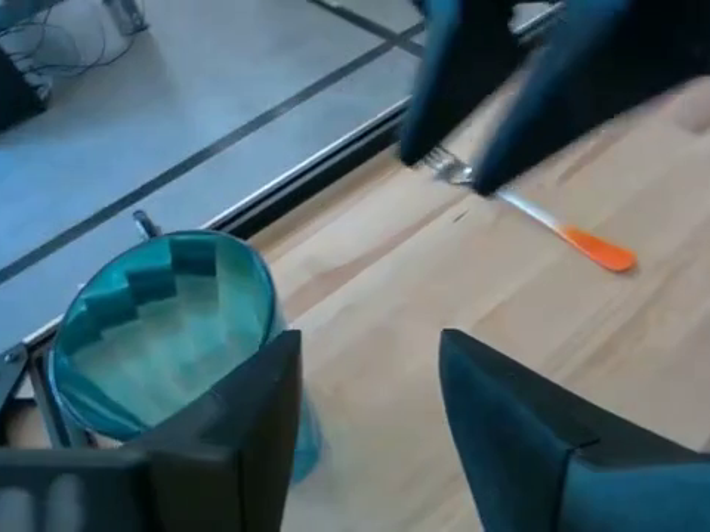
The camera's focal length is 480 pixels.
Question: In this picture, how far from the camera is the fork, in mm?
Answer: 339

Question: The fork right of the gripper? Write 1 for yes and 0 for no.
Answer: 1

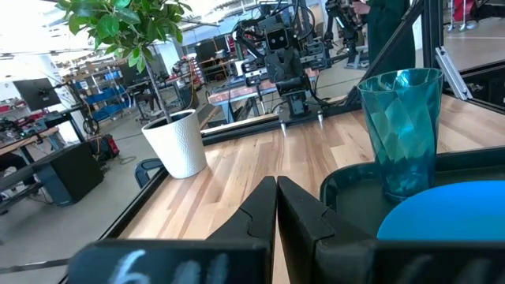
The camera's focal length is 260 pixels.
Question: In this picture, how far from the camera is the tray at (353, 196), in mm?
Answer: 375

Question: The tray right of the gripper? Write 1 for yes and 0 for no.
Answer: 1

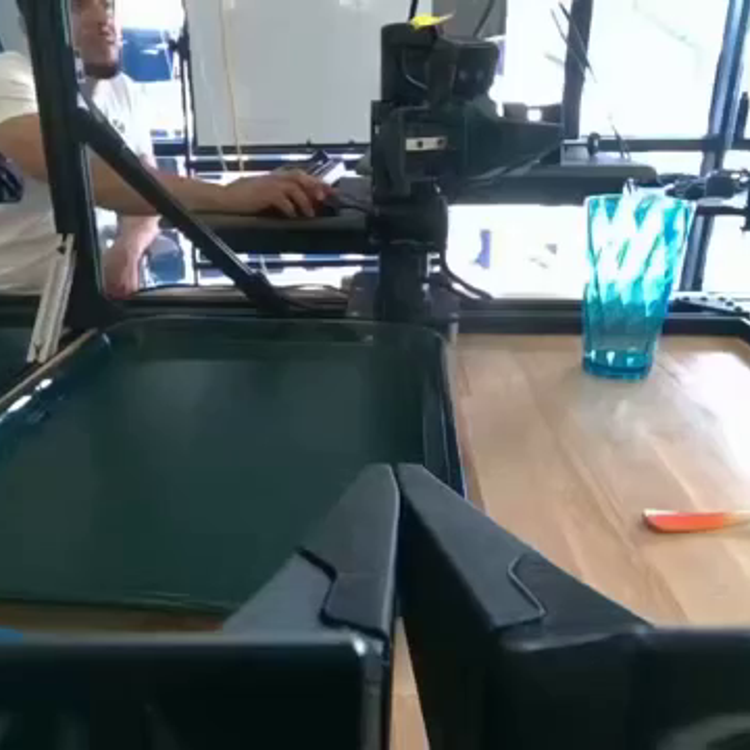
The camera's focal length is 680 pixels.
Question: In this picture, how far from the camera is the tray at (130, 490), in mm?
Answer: 448

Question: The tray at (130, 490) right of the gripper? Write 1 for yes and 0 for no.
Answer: 0

